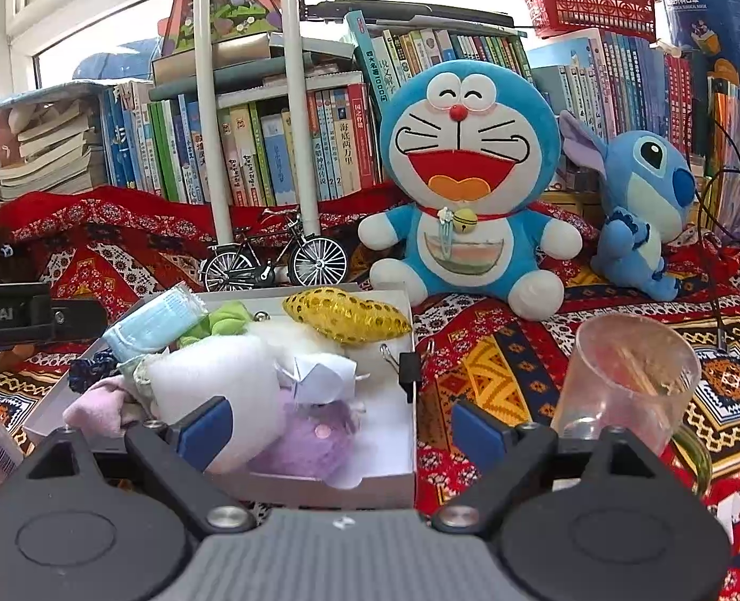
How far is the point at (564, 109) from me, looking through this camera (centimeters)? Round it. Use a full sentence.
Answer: From the lens, the point at (564, 109) is about 43cm away.
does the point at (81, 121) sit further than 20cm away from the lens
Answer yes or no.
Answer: yes
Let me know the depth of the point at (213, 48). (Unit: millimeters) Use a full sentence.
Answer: The point at (213, 48) has a depth from the camera of 404mm.
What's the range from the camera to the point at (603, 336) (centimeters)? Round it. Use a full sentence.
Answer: The point at (603, 336) has a depth from the camera of 19cm.
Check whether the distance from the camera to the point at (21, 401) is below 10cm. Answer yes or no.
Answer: no
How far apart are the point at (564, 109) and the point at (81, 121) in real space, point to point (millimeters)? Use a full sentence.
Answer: distance from the point at (564, 109) to the point at (81, 121) is roughly 644mm
